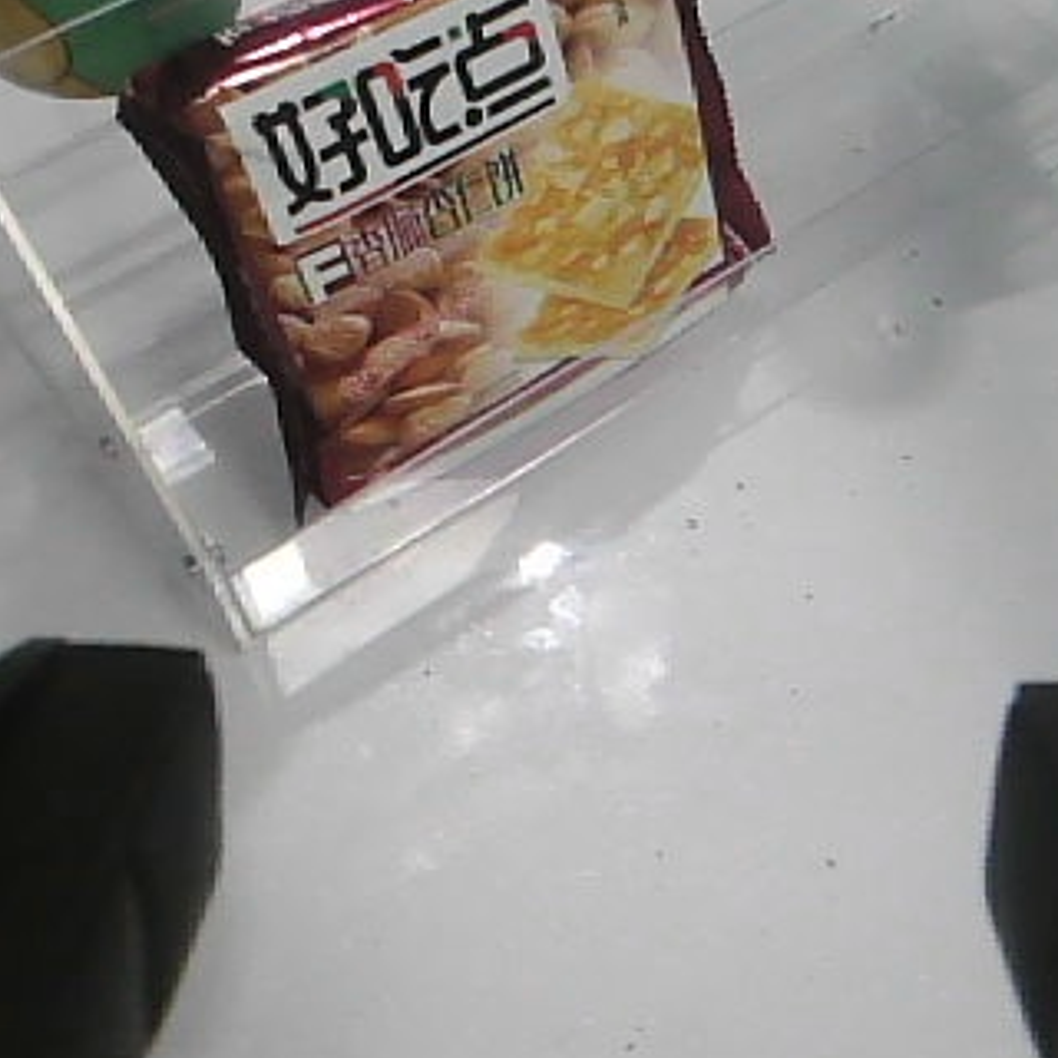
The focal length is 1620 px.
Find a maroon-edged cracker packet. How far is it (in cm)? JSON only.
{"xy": [454, 173], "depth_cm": 37.3}
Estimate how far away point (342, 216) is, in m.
0.361
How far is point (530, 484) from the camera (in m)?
0.428
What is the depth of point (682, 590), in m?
0.409
